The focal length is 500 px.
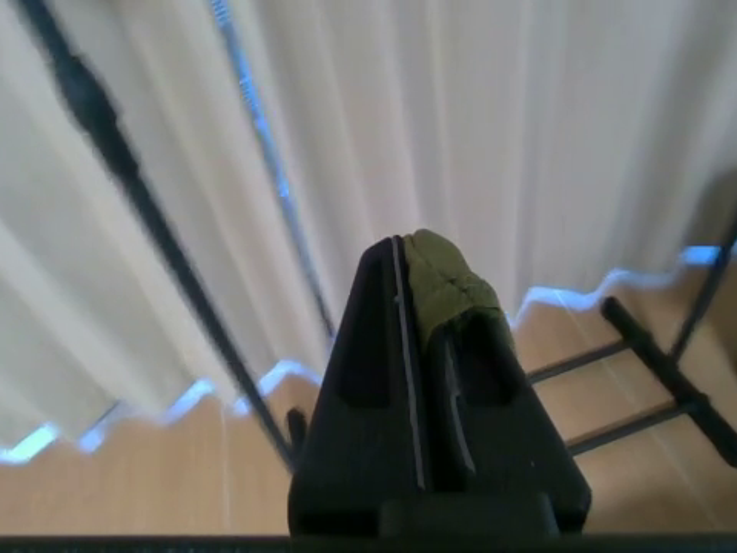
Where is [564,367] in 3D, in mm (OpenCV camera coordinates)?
(403, 188, 1037)

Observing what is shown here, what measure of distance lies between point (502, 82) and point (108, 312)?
2.433ft

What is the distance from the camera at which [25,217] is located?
0.70 meters

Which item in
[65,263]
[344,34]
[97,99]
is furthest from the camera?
[65,263]

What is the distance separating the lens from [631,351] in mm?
1044

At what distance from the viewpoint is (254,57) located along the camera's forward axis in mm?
585

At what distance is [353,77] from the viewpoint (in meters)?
0.67

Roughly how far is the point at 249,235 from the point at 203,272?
0.353 ft

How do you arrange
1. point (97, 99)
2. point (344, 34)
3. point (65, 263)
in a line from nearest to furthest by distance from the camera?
point (97, 99) → point (344, 34) → point (65, 263)

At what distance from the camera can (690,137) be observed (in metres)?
0.88

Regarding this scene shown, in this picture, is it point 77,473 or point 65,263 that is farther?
point 77,473

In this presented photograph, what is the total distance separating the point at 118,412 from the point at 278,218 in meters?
0.69

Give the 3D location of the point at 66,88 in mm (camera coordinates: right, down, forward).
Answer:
(-204, -127, 337)

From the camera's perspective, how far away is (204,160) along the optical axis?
71.9 centimetres

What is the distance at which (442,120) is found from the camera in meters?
0.78

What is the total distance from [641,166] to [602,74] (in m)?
0.21

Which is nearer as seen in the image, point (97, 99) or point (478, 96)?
point (97, 99)

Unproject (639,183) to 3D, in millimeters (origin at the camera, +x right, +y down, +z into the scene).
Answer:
(501, -173, 926)

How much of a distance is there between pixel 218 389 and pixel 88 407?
292 mm

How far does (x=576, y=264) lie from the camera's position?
106.8 centimetres

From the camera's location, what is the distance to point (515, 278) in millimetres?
1012

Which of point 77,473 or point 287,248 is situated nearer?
point 287,248

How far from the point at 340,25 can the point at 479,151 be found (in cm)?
30.0
